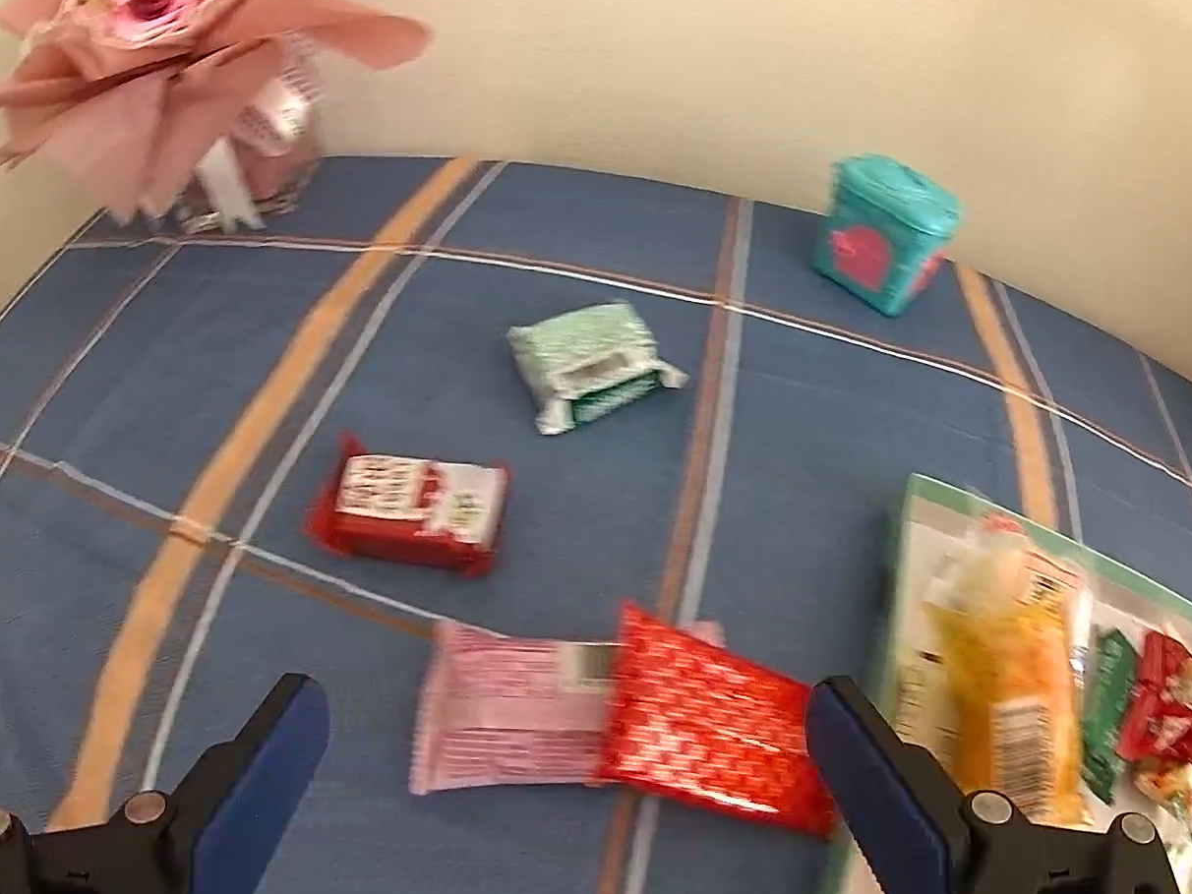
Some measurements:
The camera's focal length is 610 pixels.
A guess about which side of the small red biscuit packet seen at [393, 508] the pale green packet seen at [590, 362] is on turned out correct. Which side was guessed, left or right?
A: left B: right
B
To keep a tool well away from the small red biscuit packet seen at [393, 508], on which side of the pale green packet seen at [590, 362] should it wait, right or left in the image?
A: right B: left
A
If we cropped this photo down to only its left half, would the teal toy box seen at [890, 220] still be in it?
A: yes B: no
B
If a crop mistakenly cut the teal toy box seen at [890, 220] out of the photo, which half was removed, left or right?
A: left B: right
B
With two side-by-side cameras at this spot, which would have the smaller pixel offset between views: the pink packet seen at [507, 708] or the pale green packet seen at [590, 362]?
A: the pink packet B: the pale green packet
B
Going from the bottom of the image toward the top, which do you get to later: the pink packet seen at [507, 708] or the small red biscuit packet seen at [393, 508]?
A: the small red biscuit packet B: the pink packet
A
